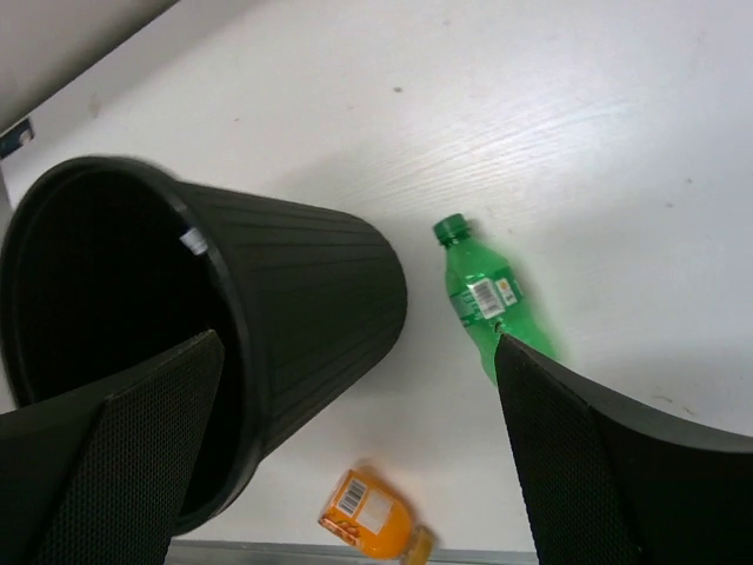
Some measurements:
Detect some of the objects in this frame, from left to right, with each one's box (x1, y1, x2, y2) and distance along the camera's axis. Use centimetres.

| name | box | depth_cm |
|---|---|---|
| black trash can | [0, 158, 407, 533] | 37.2 |
| orange bottle | [319, 467, 434, 565] | 46.9 |
| green plastic bottle | [434, 214, 557, 385] | 38.9 |

